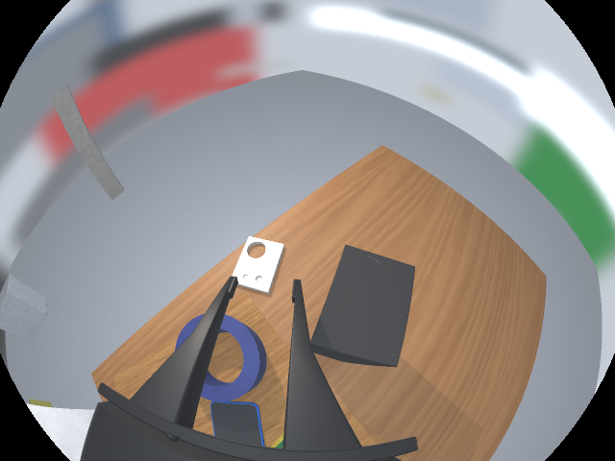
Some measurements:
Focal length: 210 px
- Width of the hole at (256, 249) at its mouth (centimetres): 3.2
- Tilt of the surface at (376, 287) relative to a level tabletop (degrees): 0
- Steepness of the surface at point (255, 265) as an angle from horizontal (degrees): 0
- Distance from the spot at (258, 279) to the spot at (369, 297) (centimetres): 22.0
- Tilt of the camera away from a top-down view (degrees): 35
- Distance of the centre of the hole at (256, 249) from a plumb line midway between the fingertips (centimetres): 13.0
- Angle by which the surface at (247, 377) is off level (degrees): 0
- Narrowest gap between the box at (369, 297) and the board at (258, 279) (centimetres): 8.2
